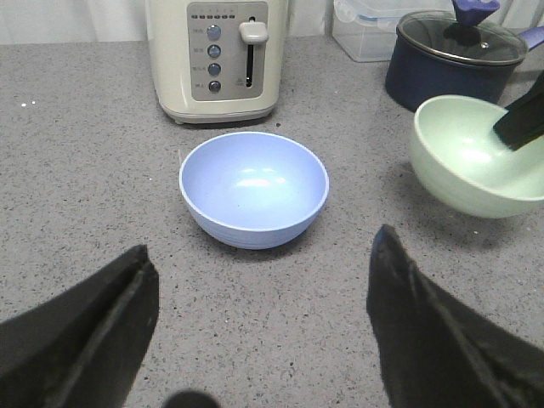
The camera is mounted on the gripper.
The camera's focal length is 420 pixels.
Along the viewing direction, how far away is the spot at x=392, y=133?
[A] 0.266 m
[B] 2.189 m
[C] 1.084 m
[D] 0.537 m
[D] 0.537 m
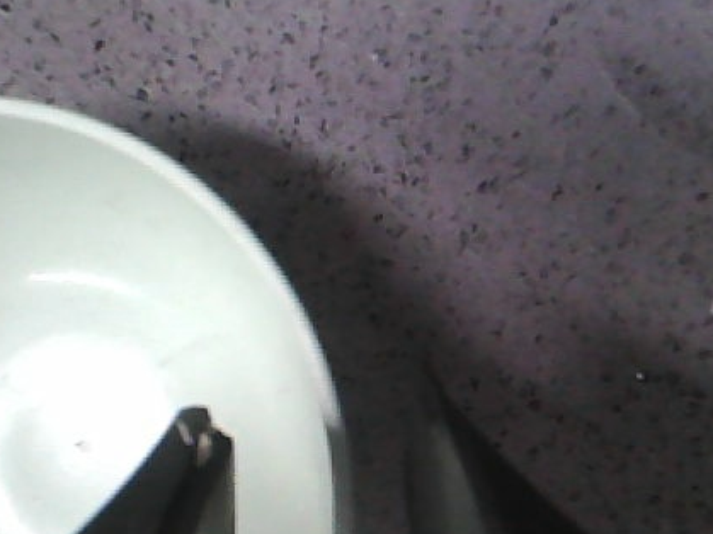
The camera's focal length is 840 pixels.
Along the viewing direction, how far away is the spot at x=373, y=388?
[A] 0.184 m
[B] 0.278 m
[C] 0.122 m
[A] 0.184 m
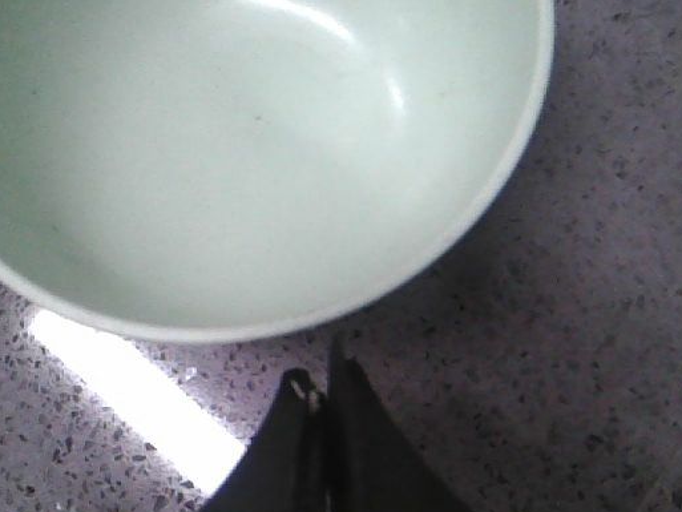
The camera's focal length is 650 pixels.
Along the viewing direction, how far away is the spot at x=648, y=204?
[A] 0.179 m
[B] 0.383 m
[A] 0.179 m
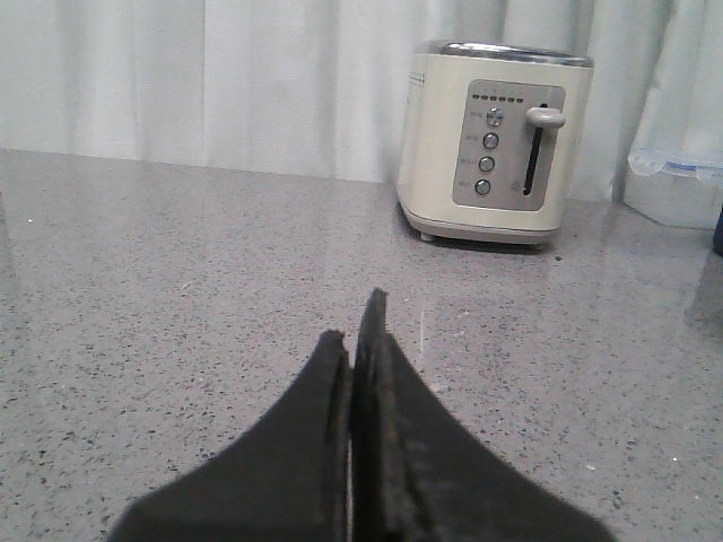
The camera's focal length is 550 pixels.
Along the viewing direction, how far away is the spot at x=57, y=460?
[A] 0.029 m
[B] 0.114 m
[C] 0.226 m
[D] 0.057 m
[C] 0.226 m
